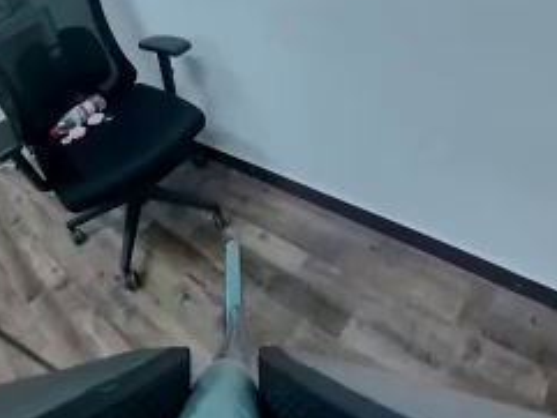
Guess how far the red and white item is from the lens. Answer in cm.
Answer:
116.8 cm, roughly.
